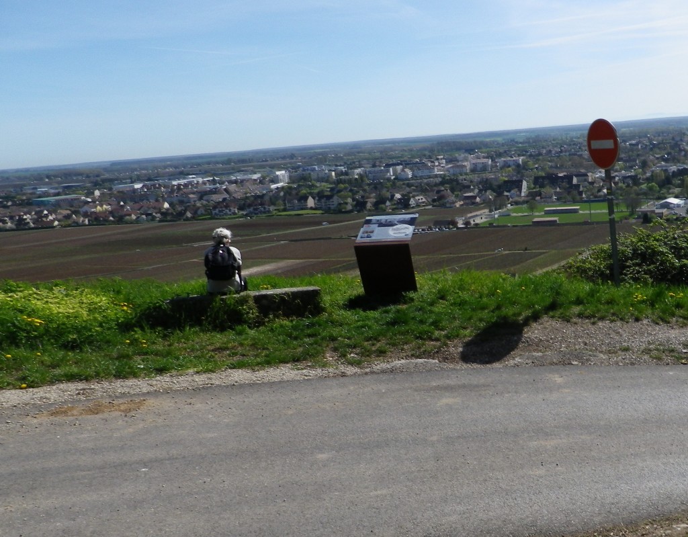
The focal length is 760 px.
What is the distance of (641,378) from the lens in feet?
19.9

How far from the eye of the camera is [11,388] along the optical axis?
6.30 metres

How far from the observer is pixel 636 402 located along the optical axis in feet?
18.1

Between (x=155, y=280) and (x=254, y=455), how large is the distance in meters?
7.83

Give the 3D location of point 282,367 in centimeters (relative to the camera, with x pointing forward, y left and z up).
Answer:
(665, 53, -87)

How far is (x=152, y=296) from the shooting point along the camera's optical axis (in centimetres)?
895

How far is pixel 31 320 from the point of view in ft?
25.4

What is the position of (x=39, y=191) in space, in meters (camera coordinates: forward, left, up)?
(56.72, 22.62, 5.69)

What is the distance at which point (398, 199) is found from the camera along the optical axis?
31.4m

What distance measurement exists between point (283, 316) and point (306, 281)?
2563 mm

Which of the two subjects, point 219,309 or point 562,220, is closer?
point 219,309

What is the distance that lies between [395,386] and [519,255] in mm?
10464

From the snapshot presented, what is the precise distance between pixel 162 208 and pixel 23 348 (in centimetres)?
2990

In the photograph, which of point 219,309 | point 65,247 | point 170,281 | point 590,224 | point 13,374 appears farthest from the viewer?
point 65,247

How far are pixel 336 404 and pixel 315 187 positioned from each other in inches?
1536

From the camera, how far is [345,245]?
20.2 m

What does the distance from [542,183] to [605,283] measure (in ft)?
61.2

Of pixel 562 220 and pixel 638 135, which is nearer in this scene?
pixel 562 220

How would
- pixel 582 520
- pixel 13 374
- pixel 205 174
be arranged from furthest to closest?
pixel 205 174 > pixel 13 374 > pixel 582 520

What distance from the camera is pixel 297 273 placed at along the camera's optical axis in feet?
45.5

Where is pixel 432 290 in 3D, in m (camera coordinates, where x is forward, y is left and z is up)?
(9.06, -1.05, -0.26)

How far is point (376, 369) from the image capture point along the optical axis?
650 centimetres

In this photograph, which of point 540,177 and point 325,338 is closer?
point 325,338
